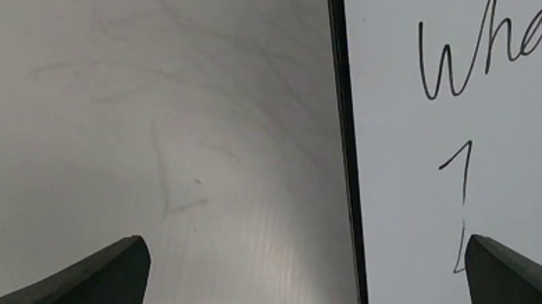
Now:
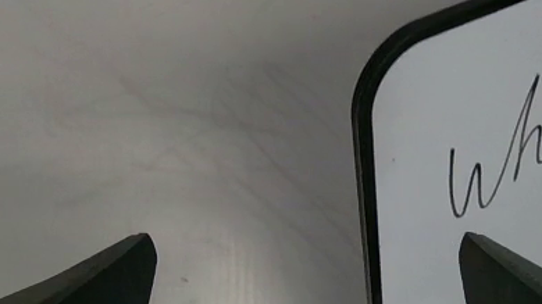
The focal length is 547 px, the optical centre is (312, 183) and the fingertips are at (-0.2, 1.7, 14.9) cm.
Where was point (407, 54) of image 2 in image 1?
out of view
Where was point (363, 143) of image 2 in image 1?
[336, 16]
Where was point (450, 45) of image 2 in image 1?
out of view
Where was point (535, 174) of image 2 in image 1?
[508, 71]
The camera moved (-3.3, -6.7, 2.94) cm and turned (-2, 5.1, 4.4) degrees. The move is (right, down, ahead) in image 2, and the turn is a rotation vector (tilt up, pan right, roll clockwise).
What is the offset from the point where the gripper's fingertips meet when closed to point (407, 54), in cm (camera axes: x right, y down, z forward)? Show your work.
In image 1: out of view, so can't triangulate
Depth: about 16.8 cm
Right of the camera = (x - centre x) * depth / focal length = (407 - 312) * 16.8 / 547 = 2.9 cm
Down from the camera = (y - centre y) * depth / focal length = (54 - 183) * 16.8 / 547 = -4.0 cm
Offset = (right, down, depth) - fingertips = (2.9, -4.0, 16.8) - (-0.2, 1.7, 14.9) = (3.1, -5.7, 1.9) cm
Would the fingertips close on that exact spot? no
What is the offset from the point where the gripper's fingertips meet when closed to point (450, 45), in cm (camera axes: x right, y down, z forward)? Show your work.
In image 1: out of view, so can't triangulate
Depth: about 17.6 cm
Right of the camera = (x - centre x) * depth / focal length = (450 - 312) * 17.6 / 547 = 4.4 cm
Down from the camera = (y - centre y) * depth / focal length = (45 - 183) * 17.6 / 547 = -4.4 cm
Offset = (right, down, depth) - fingertips = (4.4, -4.4, 17.6) - (-0.2, 1.7, 14.9) = (4.6, -6.1, 2.7) cm
Would the fingertips close on that exact spot? no
